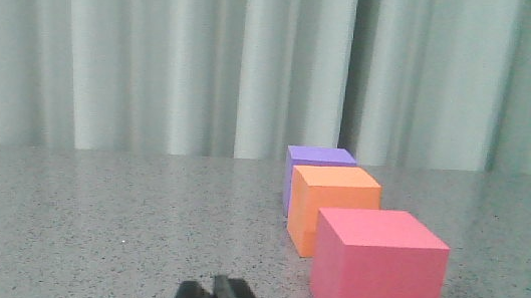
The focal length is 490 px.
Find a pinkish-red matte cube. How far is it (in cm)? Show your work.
Position in the image: (377, 272)
Opposite edges: (311, 271), (443, 277)
Size in pixels = √((443 - 311)² + (277 - 271)²) = 132 px
Actual size ≈ 8.1 cm
Distance = focal length · actual size / size in pixels = 490 · 8.1 / 132 = 30.1 cm
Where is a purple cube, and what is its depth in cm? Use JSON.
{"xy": [300, 155], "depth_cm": 48.0}
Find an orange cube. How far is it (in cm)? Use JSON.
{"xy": [320, 187], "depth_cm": 37.9}
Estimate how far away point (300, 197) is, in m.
0.403
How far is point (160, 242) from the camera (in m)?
0.411
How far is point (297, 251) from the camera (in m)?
0.406
